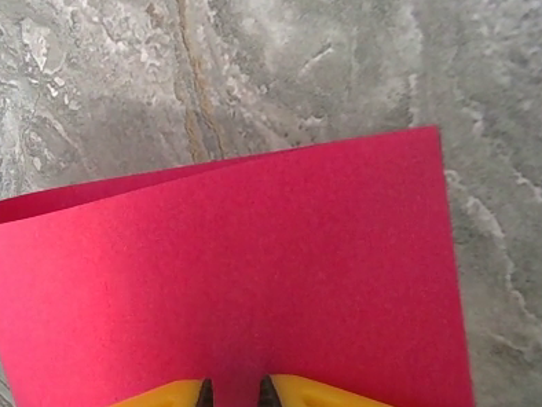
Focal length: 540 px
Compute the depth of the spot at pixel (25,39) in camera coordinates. 4.4 inches
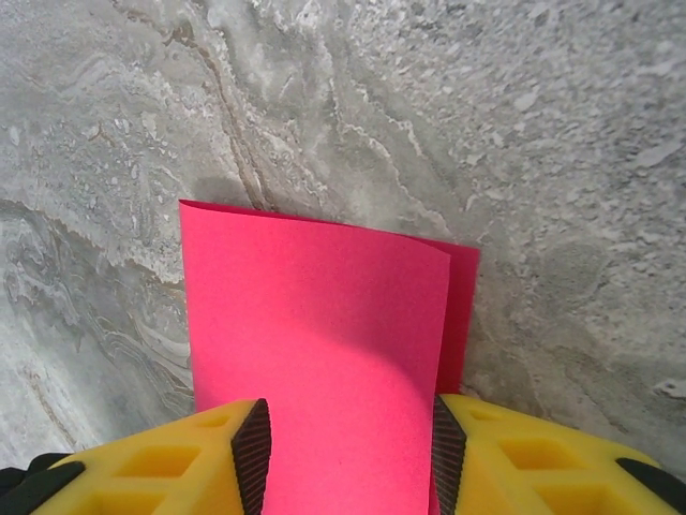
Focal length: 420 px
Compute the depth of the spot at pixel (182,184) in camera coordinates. 5.5 inches
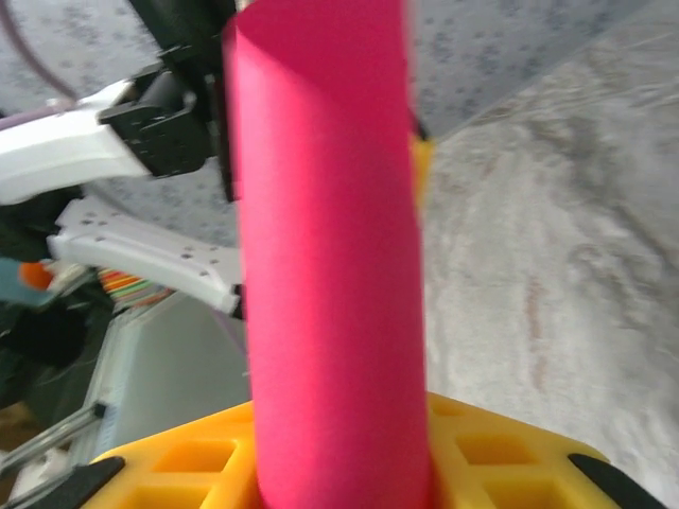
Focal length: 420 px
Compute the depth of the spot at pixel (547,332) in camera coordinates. 15.7 inches
